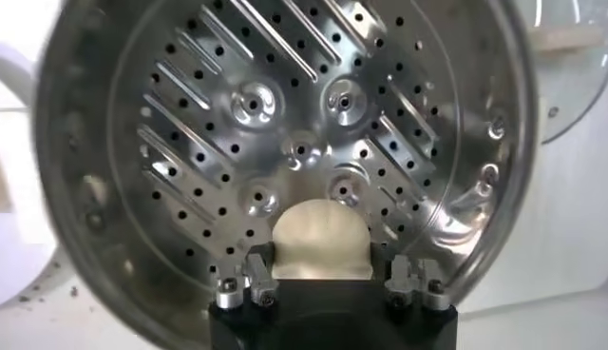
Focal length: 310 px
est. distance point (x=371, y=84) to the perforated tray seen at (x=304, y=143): 71 mm
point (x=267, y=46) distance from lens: 225 mm
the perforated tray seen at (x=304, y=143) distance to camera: 250 mm
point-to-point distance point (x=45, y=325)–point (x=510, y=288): 703 mm
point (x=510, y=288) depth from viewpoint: 534 mm
